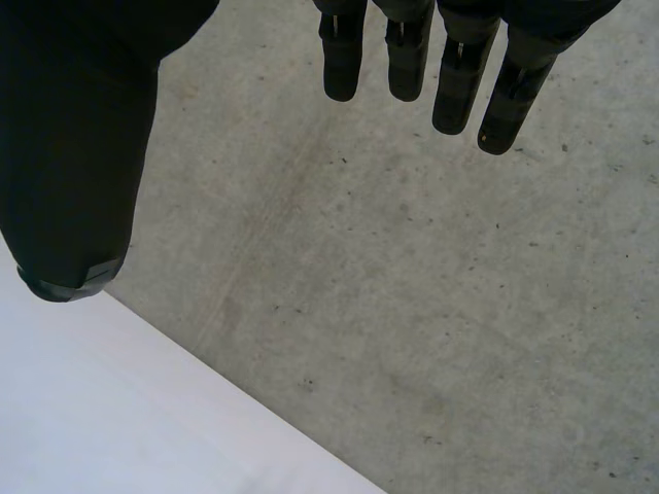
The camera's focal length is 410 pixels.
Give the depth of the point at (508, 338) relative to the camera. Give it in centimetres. ~60.7 centimetres
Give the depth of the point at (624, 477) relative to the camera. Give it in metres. ~0.562 metres
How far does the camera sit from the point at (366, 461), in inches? ~25.3 inches
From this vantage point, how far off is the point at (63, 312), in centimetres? ~62.2 centimetres
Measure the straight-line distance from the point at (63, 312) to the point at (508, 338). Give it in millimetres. ~681 millimetres
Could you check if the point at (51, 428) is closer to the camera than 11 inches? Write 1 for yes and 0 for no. 0
